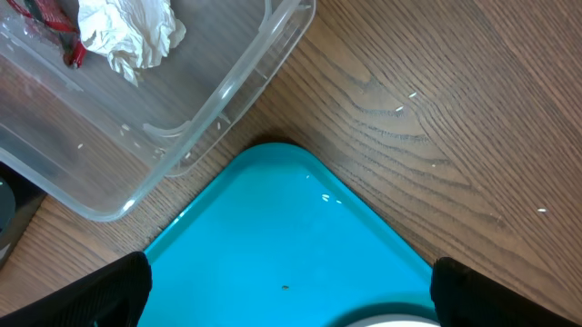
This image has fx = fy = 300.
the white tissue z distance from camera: 18.7 centimetres
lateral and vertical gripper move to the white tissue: 10.2 centimetres to the left and 6.7 centimetres up
